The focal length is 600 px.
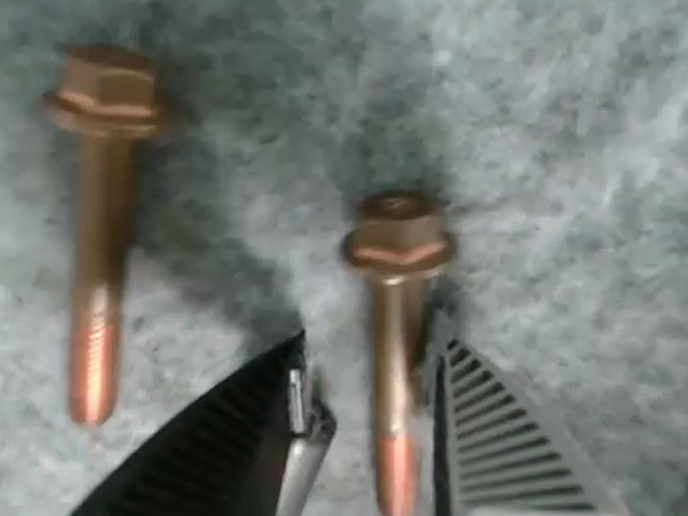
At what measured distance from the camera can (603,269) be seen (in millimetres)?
125

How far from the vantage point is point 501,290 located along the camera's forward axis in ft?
0.412

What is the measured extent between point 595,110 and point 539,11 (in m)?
0.021

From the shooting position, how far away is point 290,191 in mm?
116

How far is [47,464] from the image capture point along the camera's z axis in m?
0.135

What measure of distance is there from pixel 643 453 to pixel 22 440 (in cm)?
14.2

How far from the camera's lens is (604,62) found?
0.365 ft

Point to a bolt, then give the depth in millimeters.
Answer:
[398, 247], 113 millimeters

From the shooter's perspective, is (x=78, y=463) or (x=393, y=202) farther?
(x=78, y=463)

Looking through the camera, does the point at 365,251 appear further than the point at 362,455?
No

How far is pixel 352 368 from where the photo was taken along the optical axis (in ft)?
0.428

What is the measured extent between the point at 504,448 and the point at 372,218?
0.046 m

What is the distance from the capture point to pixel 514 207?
0.120 m

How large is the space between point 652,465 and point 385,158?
0.319 ft

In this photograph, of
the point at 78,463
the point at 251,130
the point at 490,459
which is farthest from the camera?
the point at 78,463

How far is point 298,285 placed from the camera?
12.3 cm

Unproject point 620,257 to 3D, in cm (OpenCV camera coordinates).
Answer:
(5.6, 0.0, 12.4)

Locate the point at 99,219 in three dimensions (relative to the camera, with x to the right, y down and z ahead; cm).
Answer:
(-4.4, -0.7, 10.7)
